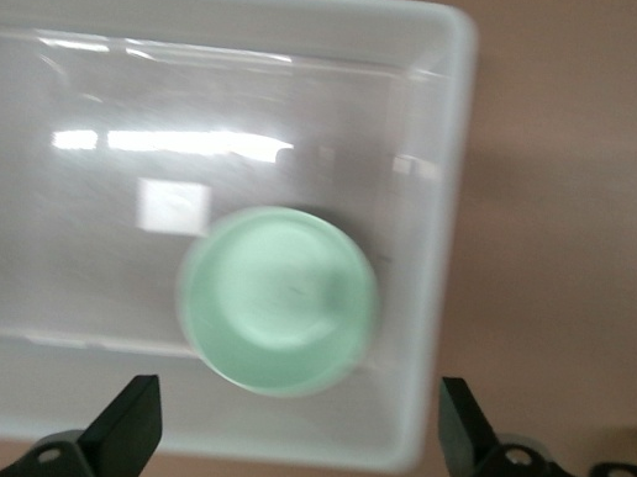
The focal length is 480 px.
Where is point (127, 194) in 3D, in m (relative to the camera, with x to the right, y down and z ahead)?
(-0.132, -0.031, 0.334)

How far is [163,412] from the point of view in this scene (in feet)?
0.973

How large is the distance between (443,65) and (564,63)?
0.413ft

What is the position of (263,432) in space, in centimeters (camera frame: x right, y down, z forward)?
(-3.2, 11.3, 28.3)

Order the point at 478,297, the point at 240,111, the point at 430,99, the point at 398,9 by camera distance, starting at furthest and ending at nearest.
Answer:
the point at 478,297
the point at 240,111
the point at 430,99
the point at 398,9

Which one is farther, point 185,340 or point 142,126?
point 185,340

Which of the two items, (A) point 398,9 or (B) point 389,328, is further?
(B) point 389,328

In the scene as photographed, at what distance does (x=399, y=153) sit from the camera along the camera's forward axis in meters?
0.328

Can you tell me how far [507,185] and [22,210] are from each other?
13.39 inches

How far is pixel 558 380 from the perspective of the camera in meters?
0.357

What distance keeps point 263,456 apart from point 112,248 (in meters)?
0.179

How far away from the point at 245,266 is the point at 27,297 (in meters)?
0.158

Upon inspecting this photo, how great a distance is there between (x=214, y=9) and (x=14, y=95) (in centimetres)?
17.6

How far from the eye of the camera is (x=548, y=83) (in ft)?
1.051

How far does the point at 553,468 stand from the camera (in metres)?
0.106

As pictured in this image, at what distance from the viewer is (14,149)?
329 mm

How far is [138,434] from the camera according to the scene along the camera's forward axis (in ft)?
0.448

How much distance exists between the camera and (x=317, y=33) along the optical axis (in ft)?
0.893

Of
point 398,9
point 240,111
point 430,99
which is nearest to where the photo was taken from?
point 398,9

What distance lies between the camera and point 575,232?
33.8cm

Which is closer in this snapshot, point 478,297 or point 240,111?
point 240,111

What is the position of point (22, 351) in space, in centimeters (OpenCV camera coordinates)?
(-20.9, 8.0, 34.3)

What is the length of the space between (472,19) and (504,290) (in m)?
0.191
